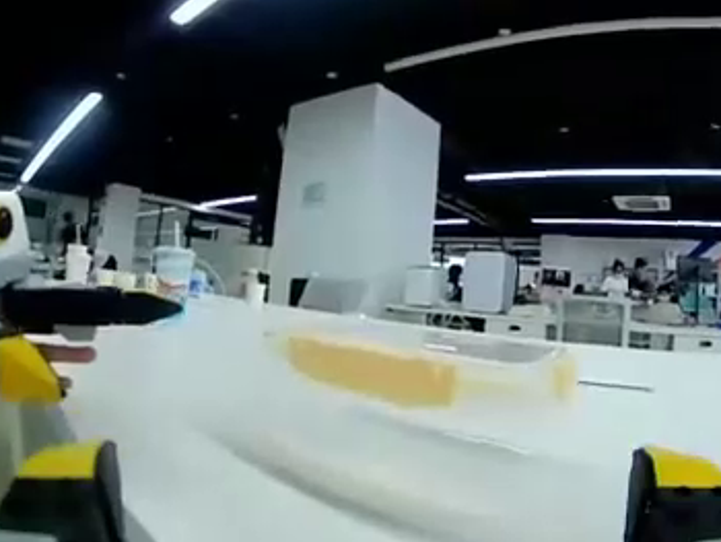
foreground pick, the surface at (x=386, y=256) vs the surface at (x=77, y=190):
the surface at (x=386, y=256)
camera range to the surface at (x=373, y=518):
0.2 metres
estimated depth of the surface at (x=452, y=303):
3.0 metres
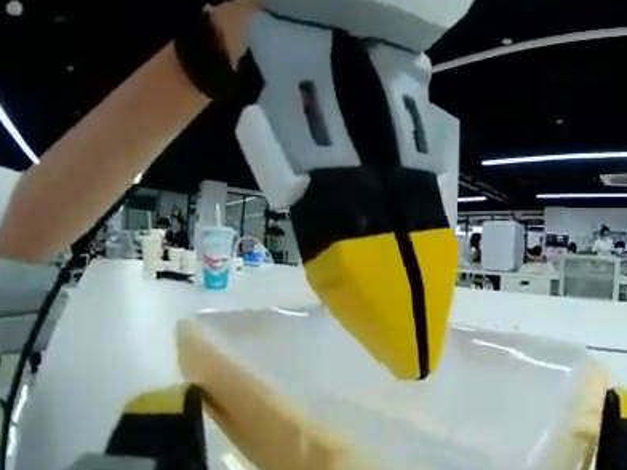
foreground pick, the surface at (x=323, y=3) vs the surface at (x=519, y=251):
the surface at (x=323, y=3)
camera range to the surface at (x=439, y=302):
0.1 metres
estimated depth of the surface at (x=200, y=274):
0.8 metres
